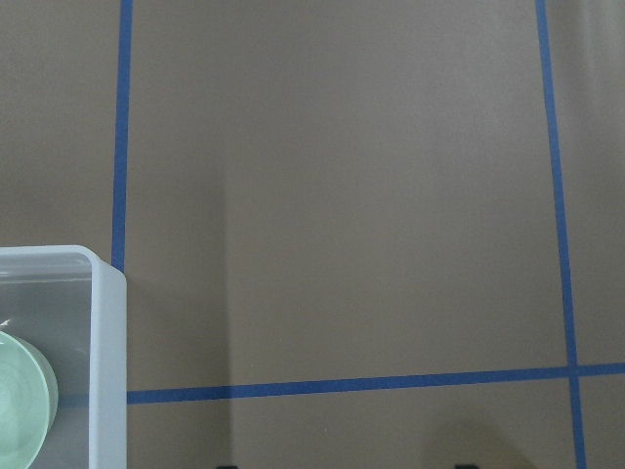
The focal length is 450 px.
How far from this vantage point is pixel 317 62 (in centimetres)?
40.9

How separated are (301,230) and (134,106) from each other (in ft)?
0.571

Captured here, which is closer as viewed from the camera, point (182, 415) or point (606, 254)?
point (182, 415)

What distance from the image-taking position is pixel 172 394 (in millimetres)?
359

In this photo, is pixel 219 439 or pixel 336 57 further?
pixel 336 57

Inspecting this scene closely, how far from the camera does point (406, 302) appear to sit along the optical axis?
1.300ft

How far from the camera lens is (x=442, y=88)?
1.393 ft

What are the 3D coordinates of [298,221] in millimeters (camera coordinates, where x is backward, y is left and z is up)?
(-390, 13, 14)

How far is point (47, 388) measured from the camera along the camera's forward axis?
319 mm

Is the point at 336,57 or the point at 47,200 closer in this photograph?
the point at 47,200

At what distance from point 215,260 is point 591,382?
356 mm

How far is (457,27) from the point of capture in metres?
0.435

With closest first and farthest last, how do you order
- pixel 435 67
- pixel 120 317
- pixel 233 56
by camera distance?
pixel 120 317 → pixel 233 56 → pixel 435 67

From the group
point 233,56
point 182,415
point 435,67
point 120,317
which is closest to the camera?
point 120,317

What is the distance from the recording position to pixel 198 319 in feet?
1.210

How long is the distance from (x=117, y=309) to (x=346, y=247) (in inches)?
7.35

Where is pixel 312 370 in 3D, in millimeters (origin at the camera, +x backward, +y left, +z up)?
(-378, 1, -111)

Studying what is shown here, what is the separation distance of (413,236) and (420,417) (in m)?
0.155

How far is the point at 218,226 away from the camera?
37.9cm

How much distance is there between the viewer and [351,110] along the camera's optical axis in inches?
16.09

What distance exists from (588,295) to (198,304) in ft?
1.162

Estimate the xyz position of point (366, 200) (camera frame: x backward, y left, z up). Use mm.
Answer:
(-401, -47, 32)

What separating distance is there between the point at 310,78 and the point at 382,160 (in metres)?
0.098
